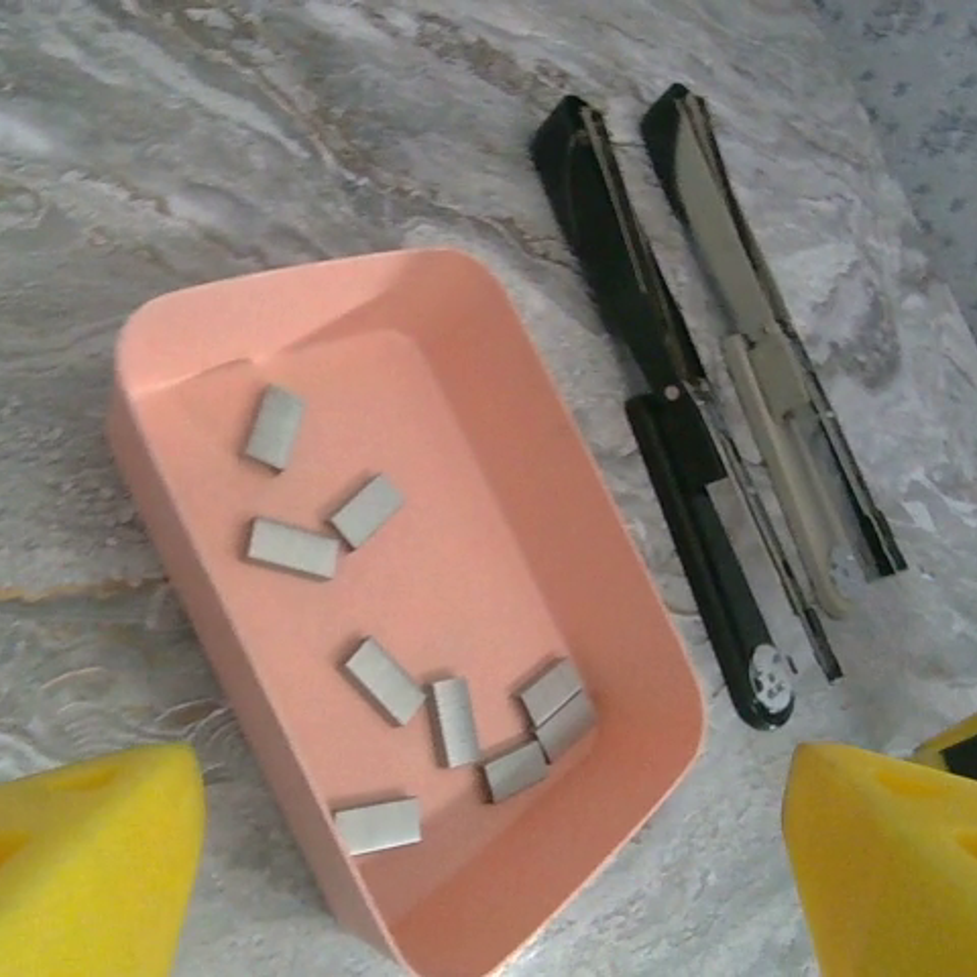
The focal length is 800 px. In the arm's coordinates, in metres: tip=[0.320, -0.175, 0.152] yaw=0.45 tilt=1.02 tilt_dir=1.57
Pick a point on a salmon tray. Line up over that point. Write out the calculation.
Salmon tray: at (210, 367)
Spot straight below the gripper: (174, 822)
Offset right in the picture: about -0.011 m (as if seen from straight overhead; perspective puts the point's pixel right of the landing spot)
Offset up in the picture: about 0.124 m
Picture right, in the arm's axes = (cos(yaw), sin(yaw)) = (cos(0.45), sin(0.45)) = (0.900, 0.435)
Picture up, in the arm's axes = (-sin(yaw), cos(yaw)) = (-0.435, 0.900)
Move = offset right * picture right + offset up * picture up = -0.011 * (0.900, 0.435) + 0.124 * (-0.435, 0.900) = (-0.064, 0.107) m
Target = tip + move = (0.320, -0.175) + (-0.064, 0.107) = (0.256, -0.068) m
Distance to move = sqrt((-0.064)^2 + 0.107^2) = 0.125 m
Lined up before moving (within 0.02 m)? 0.125 >= 0.02, so no
